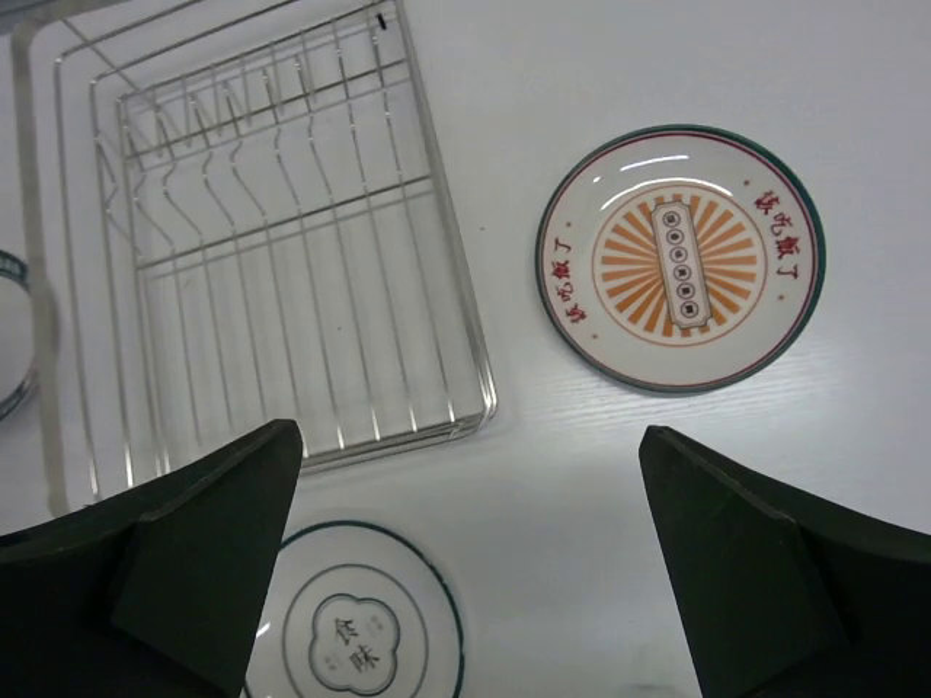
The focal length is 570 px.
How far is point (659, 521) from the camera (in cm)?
13.6
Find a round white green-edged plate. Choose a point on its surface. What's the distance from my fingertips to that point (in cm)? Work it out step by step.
Where the fingertips would meet: at (465, 439), depth ~ 14.9 cm
Round white green-edged plate: at (680, 240), depth ~ 42.6 cm
Forward = object depth - fingertip depth = 42.6 - 14.9 = 27.7 cm
Right of the fingertips ~ 15.5 cm
Down from the fingertips ~ -10.8 cm
Distance = sqrt(forward**2 + right**2 + down**2) = sqrt(27.7**2 + 15.5**2 + (-10.8)**2) = 33.5 cm
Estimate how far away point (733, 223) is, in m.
0.420
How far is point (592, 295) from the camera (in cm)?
43.3
